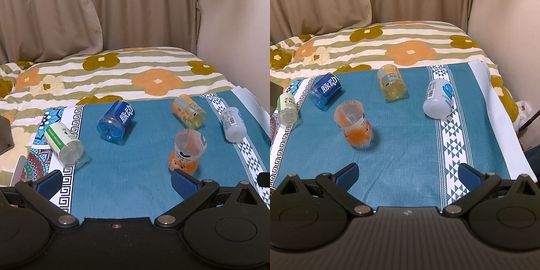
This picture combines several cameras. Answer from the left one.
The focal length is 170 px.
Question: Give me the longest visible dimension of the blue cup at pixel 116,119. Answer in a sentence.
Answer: The longest measurement of the blue cup at pixel 116,119 is around 103 millimetres.

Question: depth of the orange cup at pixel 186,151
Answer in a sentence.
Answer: The depth of the orange cup at pixel 186,151 is 262 millimetres.

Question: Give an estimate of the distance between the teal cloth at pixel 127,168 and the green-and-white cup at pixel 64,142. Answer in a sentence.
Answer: Taking depth into account, the teal cloth at pixel 127,168 and the green-and-white cup at pixel 64,142 are 138 millimetres apart.

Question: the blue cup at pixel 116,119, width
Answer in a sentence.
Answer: Side to side, the width of the blue cup at pixel 116,119 is about 57 millimetres.

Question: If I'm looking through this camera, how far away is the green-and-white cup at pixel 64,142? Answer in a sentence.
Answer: Relative to the camera, the green-and-white cup at pixel 64,142 sits at a depth of 327 millimetres.

